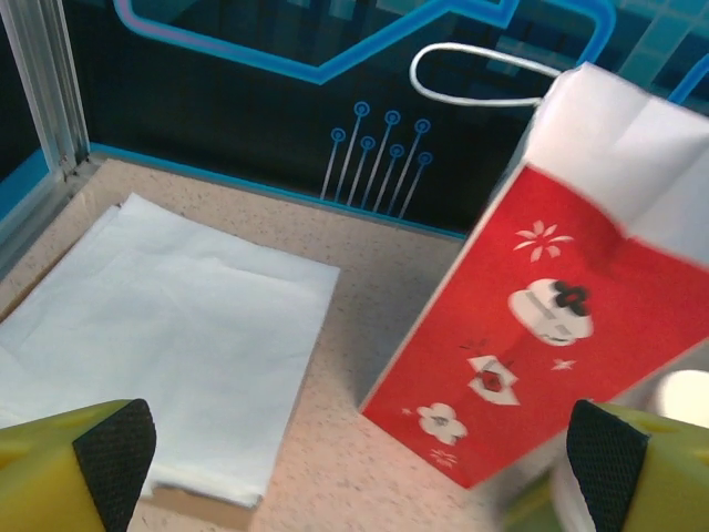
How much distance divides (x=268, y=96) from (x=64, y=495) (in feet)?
1.582

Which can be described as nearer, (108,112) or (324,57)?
(324,57)

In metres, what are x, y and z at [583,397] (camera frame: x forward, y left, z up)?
(0.238, -0.127, -0.073)

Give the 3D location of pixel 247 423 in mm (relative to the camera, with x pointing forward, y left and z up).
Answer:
(285, 71, -105)

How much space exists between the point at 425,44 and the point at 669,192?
26.6 centimetres

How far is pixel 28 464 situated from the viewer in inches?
2.52

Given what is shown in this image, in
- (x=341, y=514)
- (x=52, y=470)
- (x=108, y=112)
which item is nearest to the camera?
(x=52, y=470)

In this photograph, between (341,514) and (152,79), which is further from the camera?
(152,79)

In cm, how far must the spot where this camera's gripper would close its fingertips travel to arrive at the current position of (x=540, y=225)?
14.7

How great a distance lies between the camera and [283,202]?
1.775 ft

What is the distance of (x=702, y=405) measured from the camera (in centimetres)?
22.7

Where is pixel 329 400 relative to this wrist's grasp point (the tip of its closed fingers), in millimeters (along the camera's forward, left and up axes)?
(281, 23, -83)

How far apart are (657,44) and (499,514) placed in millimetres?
473

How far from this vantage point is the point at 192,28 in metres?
0.442

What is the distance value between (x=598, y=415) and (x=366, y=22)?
445 mm

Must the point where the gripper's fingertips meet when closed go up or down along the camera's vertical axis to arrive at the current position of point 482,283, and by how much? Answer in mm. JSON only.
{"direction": "up", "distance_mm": 25}

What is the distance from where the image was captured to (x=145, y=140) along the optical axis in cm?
53.6

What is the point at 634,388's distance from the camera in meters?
0.235

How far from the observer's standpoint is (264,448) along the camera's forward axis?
27.6 centimetres

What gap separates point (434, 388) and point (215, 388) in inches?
6.01

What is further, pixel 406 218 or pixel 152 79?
pixel 406 218

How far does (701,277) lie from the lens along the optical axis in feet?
0.568

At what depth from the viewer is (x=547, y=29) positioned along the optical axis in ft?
1.402

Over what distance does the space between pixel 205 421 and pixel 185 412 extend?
14 millimetres

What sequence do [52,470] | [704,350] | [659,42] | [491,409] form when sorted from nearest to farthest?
[52,470] → [491,409] → [659,42] → [704,350]

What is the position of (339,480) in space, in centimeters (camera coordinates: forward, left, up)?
(33.1, 1.1, -16.6)

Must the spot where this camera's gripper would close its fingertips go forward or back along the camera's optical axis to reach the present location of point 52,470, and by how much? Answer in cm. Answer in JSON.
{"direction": "back", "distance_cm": 2.9}
